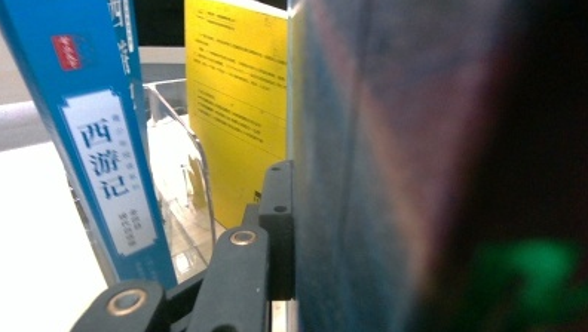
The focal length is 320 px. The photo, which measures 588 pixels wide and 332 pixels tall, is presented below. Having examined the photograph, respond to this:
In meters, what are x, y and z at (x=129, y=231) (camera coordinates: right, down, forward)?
(-0.081, 0.032, 0.156)

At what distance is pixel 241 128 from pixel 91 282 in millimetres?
190

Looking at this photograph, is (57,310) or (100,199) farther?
(57,310)

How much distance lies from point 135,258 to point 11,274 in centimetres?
19.9

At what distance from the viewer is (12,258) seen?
285 mm

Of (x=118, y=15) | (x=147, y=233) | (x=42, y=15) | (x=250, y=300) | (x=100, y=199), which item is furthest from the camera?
(x=118, y=15)

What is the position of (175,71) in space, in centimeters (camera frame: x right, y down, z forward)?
(-48.0, -38.3, 129.8)

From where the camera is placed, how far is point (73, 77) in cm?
11.1

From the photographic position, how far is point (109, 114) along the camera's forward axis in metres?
0.125

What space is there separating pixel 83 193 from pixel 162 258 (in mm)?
62

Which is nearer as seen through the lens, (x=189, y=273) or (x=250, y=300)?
(x=250, y=300)

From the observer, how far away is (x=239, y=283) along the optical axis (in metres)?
0.066

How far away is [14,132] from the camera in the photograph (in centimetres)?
129.9

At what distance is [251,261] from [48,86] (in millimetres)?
95

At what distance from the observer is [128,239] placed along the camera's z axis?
0.518ft

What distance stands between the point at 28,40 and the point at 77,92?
2.1cm

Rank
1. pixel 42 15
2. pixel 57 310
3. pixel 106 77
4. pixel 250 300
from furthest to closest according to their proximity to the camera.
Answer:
1. pixel 57 310
2. pixel 106 77
3. pixel 42 15
4. pixel 250 300

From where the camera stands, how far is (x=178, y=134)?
265 mm

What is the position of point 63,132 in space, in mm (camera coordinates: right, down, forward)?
(-85, -12, 117)

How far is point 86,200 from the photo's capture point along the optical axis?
136 millimetres

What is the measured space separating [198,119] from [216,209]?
0.335ft

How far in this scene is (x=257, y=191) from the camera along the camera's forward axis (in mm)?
293

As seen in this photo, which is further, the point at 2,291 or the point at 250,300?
the point at 2,291
